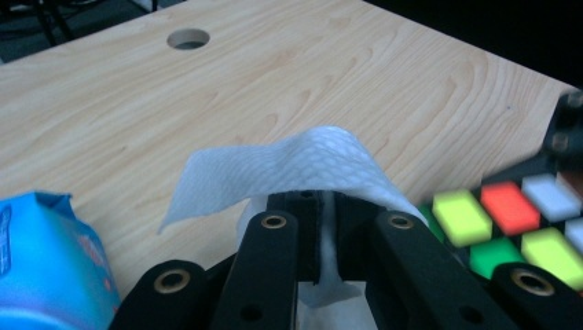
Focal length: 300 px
depth of the white wet wipe at pixel (303, 168) = 0.09 meters
greater camera distance (the spot at (283, 206), the spot at (418, 85)) = the spot at (418, 85)
the spot at (283, 206) distance from the spot at (535, 162) = 0.10 meters
distance camera to the spot at (110, 266) = 0.19 meters
